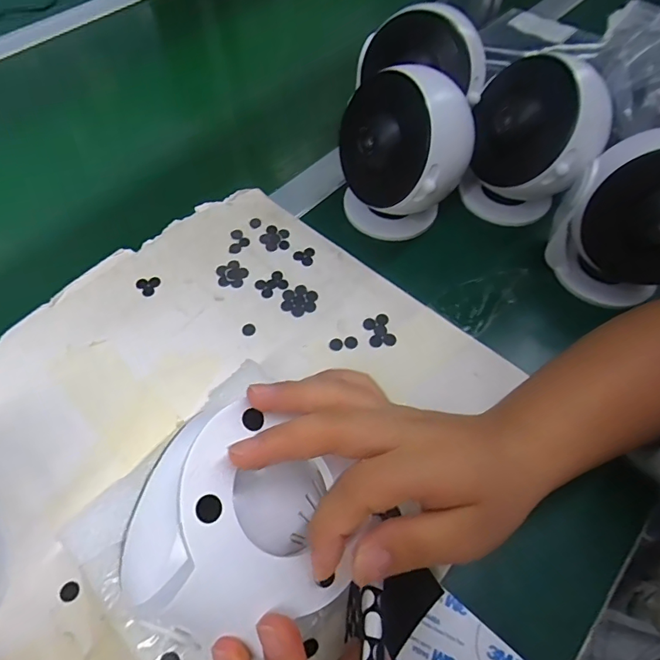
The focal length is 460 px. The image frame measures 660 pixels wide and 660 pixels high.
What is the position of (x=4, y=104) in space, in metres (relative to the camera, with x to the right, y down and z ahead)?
(-0.717, -0.498, 1.006)

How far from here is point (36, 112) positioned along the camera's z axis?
1.04m

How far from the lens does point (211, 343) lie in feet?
1.16

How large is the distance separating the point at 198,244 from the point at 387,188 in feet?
0.56

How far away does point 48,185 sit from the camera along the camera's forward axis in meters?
1.12

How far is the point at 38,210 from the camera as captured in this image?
1.14m

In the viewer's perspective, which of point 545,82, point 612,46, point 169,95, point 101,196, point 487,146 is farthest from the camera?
point 101,196

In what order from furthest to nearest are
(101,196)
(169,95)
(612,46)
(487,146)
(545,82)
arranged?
(101,196) > (169,95) > (612,46) > (487,146) > (545,82)

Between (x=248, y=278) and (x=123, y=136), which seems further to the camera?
(x=123, y=136)

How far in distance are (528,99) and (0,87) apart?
1.13 metres

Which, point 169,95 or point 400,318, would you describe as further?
point 169,95

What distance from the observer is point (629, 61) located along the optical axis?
0.41 m

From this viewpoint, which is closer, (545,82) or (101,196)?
(545,82)

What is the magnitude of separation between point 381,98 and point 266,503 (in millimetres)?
296

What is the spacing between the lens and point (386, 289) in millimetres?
381

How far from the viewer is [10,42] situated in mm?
601

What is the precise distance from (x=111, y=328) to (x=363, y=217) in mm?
236

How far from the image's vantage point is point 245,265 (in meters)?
0.39

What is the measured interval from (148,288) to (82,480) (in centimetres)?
15.4

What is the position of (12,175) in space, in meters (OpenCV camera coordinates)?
(-0.752, -0.365, 1.080)

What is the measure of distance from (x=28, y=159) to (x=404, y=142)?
1.10 meters

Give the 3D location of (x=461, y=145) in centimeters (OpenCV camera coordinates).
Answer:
(10.0, -14.1, 34.8)

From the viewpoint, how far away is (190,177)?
1170 millimetres
